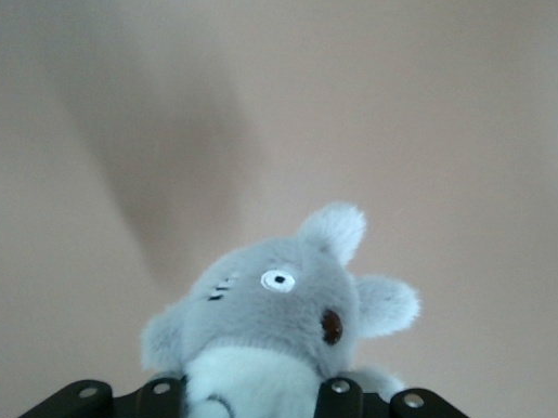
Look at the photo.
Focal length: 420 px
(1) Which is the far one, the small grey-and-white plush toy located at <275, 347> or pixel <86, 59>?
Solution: Of the two, the small grey-and-white plush toy located at <275, 347> and pixel <86, 59>, the farther is pixel <86, 59>.
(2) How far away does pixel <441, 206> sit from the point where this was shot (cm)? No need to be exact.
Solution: From where the picture was taken, pixel <441, 206> is about 32 cm away.
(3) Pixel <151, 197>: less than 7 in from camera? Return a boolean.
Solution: false
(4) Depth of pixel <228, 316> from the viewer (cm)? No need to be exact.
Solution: Seen from the camera, pixel <228, 316> lies at a depth of 12 cm.
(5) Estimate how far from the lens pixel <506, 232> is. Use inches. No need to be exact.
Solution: The z-distance from the camera to pixel <506, 232> is 13 in.
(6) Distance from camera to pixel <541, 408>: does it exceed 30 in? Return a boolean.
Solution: false
